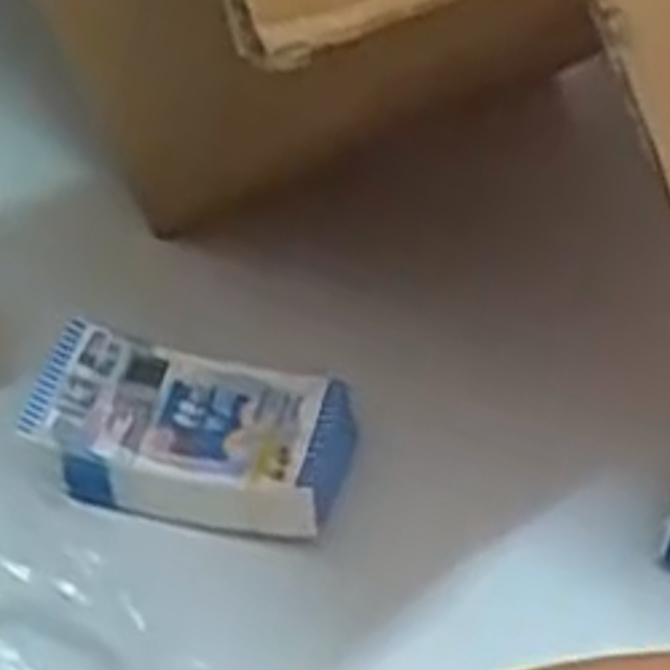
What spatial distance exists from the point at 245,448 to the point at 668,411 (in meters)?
0.310

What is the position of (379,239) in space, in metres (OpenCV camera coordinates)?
(0.020, -0.044, 0.764)

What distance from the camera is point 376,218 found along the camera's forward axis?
0.751 metres

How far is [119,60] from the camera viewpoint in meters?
0.706

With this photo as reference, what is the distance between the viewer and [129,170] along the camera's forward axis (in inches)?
29.91

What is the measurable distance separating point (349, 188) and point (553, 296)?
10.9cm

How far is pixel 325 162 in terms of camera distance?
0.724 m

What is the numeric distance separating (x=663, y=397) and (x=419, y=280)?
13.2cm

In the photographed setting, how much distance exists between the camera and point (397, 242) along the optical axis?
0.764 m

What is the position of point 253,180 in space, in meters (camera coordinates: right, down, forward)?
(-0.037, -0.069, 0.738)

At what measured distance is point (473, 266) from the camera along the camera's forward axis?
2.509ft

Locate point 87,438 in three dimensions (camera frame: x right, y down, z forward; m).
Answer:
(-0.086, 0.036, 0.560)

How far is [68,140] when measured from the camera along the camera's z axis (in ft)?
2.510

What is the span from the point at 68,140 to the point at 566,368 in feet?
0.863

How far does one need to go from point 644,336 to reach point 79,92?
28.2 cm

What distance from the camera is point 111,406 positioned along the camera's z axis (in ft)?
1.900

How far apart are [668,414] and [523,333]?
84 millimetres

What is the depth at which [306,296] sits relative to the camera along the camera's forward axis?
0.808 metres
